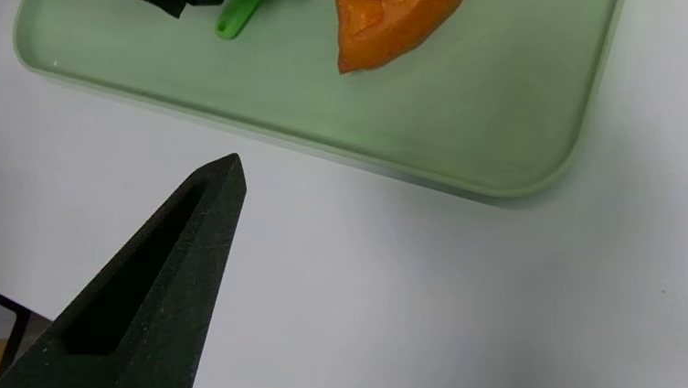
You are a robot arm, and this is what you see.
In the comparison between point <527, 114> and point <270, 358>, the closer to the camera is point <527, 114>.
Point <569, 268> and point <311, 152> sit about 14.5 centimetres from each other.
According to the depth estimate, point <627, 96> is 24.9 centimetres from the camera.
